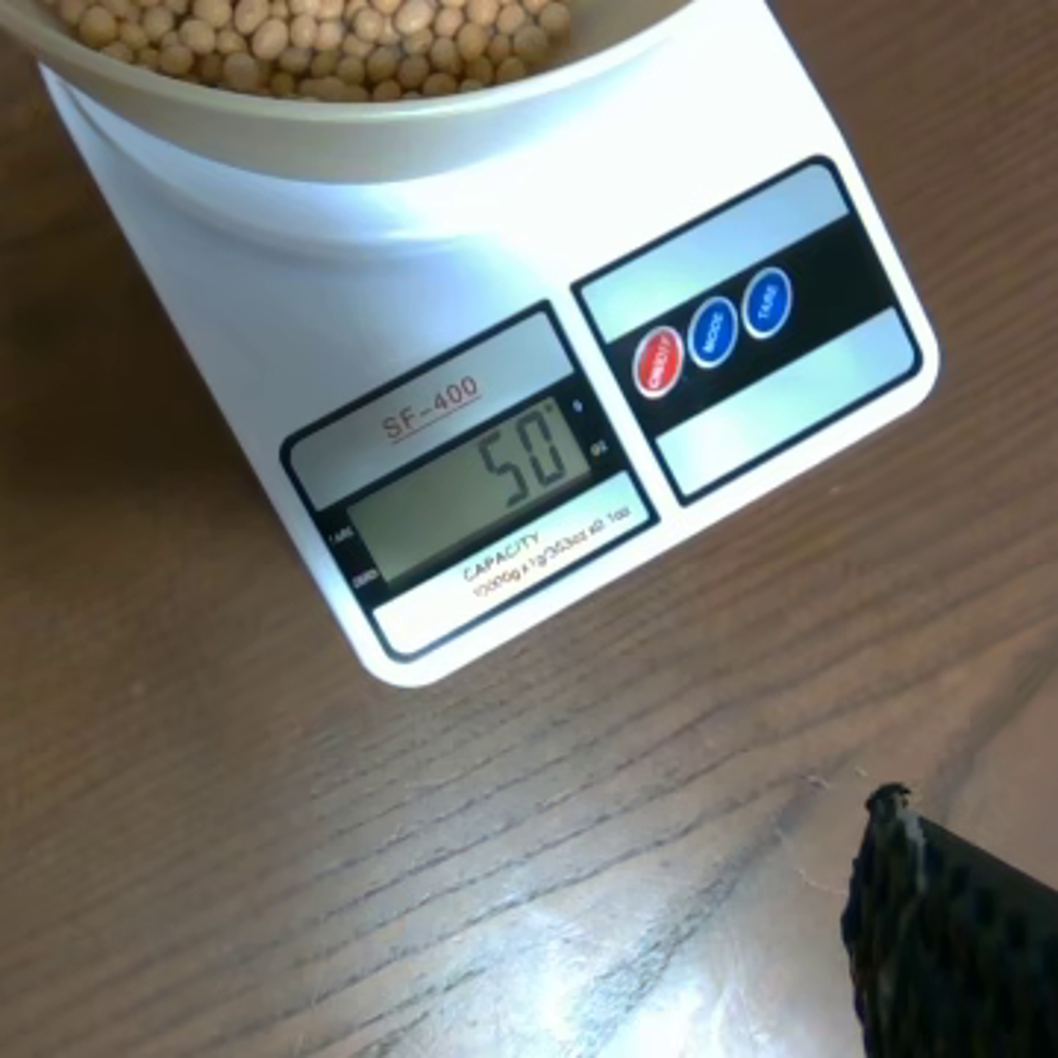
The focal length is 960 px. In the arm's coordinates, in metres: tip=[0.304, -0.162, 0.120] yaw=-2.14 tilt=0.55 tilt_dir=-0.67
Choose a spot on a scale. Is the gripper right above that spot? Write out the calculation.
Scale: pixel (539, 348)
Spot straight below the gripper: (374, 729)
Error right in the picture ≈ 0.034 m
Error up in the picture ≈ 0.086 m
Picture right, in the arm's axes = (cos(yaw), sin(yaw)) = (cos(-2.14), sin(-2.14)) = (-0.539, -0.842)
Picture up, in the arm's axes = (-sin(yaw), cos(yaw)) = (0.842, -0.539)
Move = error right × picture right + error up × picture up = 0.034 × (-0.539, -0.842) + 0.086 × (0.842, -0.539) = (0.054, -0.075) m
Target = tip + move = (0.304, -0.162) + (0.054, -0.075) = (0.358, -0.237) m
Distance to move = √(0.054² + (-0.075)²) = 0.092 m
Lined up (within 0.02 m)? 0.092 ≥ 0.02, so no
